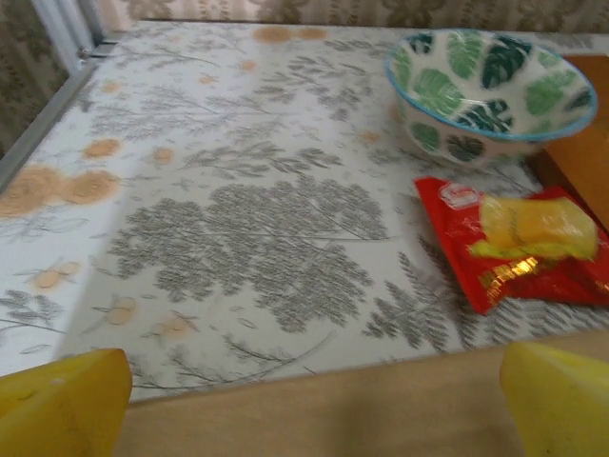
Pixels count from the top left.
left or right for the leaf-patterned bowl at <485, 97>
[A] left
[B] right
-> B
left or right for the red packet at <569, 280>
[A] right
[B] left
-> A
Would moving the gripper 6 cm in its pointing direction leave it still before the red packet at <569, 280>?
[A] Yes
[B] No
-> A
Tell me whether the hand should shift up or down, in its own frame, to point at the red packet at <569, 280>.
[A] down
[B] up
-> A
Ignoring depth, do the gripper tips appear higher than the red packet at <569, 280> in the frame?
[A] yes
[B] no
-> B
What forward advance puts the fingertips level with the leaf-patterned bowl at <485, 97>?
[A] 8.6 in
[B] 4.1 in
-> A
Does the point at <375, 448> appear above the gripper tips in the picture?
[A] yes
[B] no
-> B
